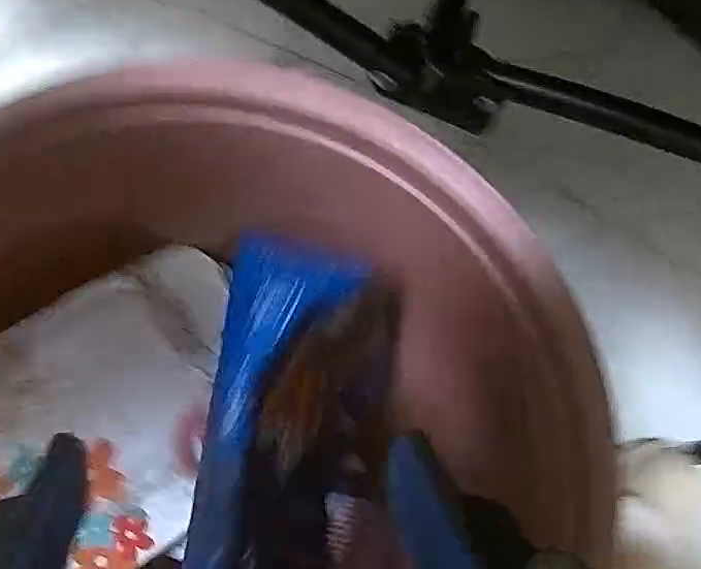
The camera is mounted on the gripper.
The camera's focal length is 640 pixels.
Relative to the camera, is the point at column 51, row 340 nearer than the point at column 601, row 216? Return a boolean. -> true
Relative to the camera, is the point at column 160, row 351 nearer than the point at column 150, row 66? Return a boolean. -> false
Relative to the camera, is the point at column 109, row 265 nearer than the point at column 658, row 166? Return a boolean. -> true
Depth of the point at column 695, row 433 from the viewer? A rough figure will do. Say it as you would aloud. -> fifty-seven centimetres
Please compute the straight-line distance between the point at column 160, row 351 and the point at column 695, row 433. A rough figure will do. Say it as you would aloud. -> fifty-six centimetres
